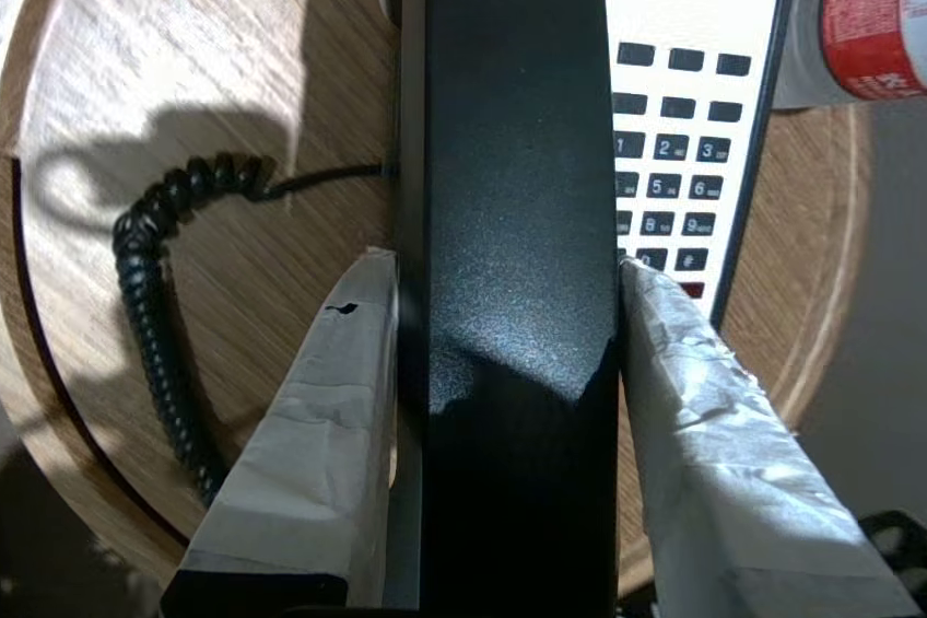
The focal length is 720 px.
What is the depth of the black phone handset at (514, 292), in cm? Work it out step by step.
Real size ≈ 2.8 cm
Endpoints: (421, 292), (619, 292)
Size in the image = 619 - 421 = 198 px
Distance from the camera = focal length * real size / size in the image = 720 * 2.8 / 198 = 10.2 cm
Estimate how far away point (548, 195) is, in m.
0.101
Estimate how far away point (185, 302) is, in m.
0.279
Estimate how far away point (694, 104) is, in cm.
25.8
